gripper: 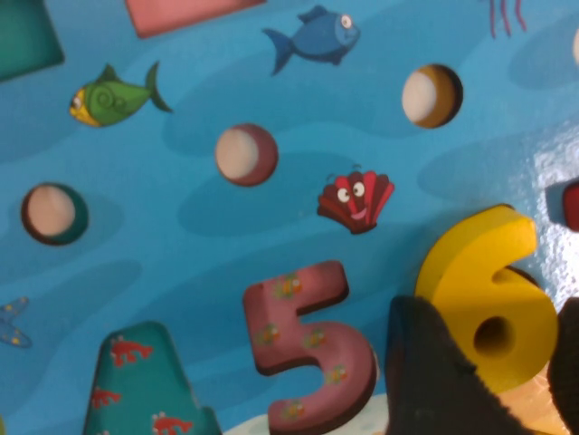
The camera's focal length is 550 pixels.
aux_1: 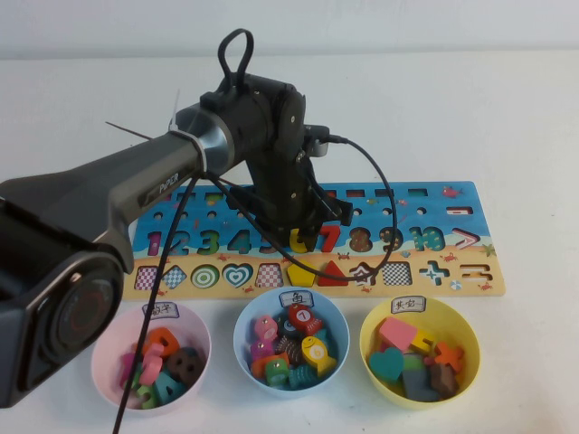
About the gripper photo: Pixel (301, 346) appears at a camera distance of 0.123 meters.
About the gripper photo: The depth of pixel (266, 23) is 0.106 meters.
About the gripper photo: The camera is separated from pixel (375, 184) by 0.114 meters.
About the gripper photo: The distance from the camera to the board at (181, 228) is 0.112 meters.
